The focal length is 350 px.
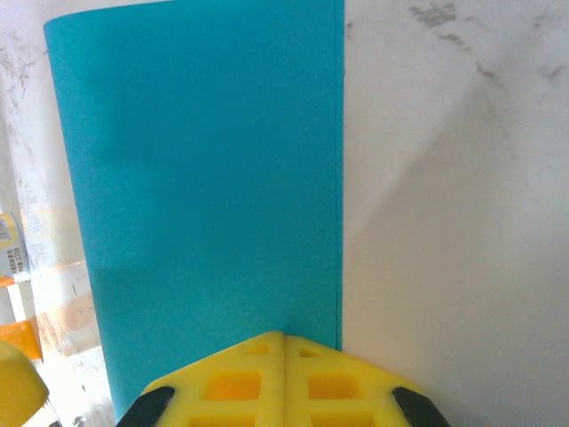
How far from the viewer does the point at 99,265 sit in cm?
13.2

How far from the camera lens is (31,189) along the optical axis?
26.5cm

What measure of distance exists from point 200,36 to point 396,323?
8.0cm

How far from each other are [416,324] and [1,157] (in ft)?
1.29

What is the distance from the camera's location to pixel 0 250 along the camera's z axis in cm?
32.7

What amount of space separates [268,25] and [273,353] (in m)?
0.07

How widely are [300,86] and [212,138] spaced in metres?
0.03

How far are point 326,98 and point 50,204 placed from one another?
9.40 inches

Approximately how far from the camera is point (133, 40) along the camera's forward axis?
0.10 metres

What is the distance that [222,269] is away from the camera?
0.10 metres

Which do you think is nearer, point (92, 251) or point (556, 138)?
point (556, 138)

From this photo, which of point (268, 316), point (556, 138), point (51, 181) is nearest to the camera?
point (556, 138)

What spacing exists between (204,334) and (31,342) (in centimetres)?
43.0

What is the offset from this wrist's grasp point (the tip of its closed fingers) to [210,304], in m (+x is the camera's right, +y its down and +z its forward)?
(-0.022, -0.010, 0.010)

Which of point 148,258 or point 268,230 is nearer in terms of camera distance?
point 268,230

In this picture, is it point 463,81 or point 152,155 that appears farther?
point 152,155

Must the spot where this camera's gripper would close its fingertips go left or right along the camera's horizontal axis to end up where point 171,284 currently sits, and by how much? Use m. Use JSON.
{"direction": "left", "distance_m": 0.037}

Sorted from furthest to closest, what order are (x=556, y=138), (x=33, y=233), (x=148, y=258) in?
(x=33, y=233)
(x=148, y=258)
(x=556, y=138)

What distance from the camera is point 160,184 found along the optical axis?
0.343ft

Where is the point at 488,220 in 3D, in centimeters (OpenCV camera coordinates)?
(3.2, 0.1, 5.4)

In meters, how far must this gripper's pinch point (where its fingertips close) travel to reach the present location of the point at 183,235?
0.04

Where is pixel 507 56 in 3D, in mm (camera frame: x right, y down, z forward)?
(31, -22, 48)

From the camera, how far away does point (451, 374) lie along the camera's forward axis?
0.06m

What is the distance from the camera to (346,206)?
0.07 metres

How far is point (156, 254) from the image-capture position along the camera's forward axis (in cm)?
11.2

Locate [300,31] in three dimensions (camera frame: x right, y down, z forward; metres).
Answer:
(0.003, -0.036, 0.069)

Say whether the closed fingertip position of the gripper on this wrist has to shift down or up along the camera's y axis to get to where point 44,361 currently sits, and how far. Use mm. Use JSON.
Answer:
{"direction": "down", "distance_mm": 138}
